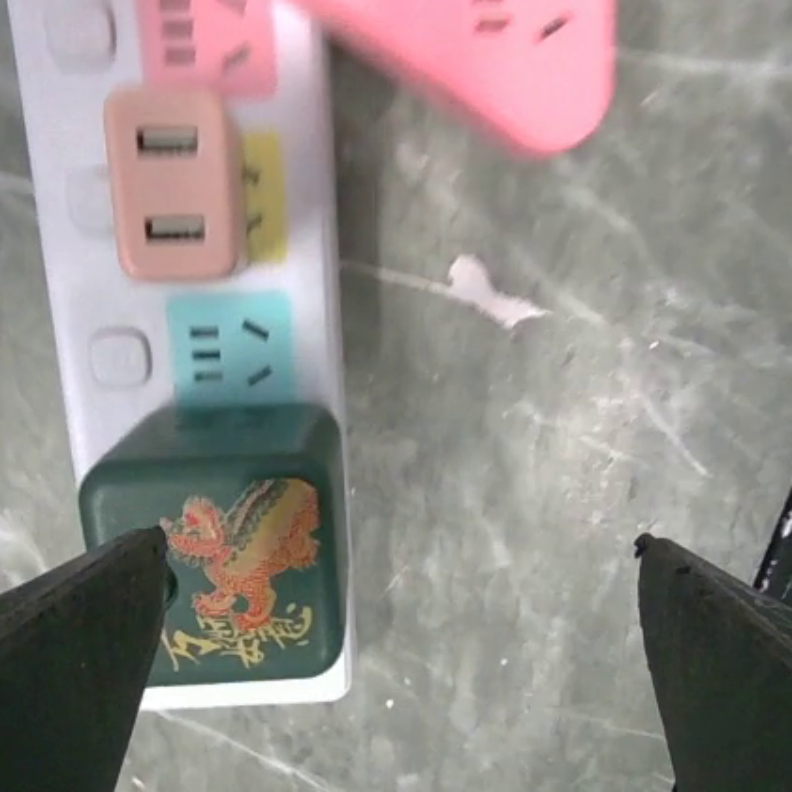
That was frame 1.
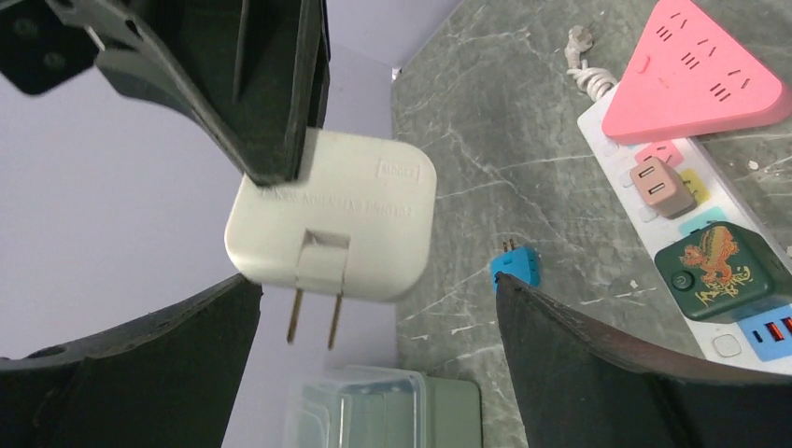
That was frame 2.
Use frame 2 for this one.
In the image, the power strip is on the right.
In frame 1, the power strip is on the left.
